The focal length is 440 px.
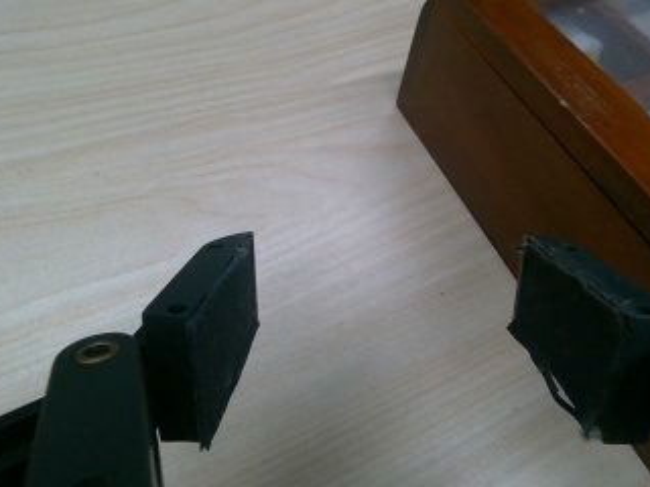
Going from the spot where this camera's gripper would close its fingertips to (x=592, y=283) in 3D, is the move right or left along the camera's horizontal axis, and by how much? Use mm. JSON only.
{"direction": "right", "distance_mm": 30}

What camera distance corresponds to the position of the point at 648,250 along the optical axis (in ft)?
0.341

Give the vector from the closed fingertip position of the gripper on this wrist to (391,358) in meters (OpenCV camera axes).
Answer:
(0.004, 0.028, 0.025)

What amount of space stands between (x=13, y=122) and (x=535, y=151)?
189mm

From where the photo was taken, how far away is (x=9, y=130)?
0.173m

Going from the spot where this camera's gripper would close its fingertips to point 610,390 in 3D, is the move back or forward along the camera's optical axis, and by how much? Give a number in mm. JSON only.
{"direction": "back", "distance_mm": 45}

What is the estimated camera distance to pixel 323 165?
17.6 centimetres

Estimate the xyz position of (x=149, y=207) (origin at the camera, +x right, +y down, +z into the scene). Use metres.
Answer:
(-0.062, -0.013, 0.160)

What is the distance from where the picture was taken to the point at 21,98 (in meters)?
0.182

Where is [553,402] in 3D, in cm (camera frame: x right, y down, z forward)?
(7.1, 5.0, 13.3)

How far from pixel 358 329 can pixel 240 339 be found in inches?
2.42

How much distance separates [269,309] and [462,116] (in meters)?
0.095

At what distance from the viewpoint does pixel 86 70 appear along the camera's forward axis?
0.193 m

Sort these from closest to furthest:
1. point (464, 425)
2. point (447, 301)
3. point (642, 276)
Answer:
1. point (642, 276)
2. point (464, 425)
3. point (447, 301)

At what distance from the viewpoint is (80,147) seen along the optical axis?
0.172 m

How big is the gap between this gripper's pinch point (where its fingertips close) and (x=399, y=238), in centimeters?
5.0

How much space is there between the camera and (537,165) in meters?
0.129

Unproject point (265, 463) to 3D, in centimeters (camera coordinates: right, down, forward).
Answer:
(-1.6, 6.0, 12.0)

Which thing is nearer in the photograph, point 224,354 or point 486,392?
point 224,354

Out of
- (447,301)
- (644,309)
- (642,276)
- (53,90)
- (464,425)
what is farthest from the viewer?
(53,90)

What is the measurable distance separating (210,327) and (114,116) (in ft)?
0.462

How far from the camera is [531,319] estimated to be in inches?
3.55

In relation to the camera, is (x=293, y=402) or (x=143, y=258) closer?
(x=293, y=402)

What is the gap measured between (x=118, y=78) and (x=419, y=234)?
0.470 feet

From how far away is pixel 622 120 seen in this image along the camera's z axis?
113 mm

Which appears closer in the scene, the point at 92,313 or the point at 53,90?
the point at 92,313
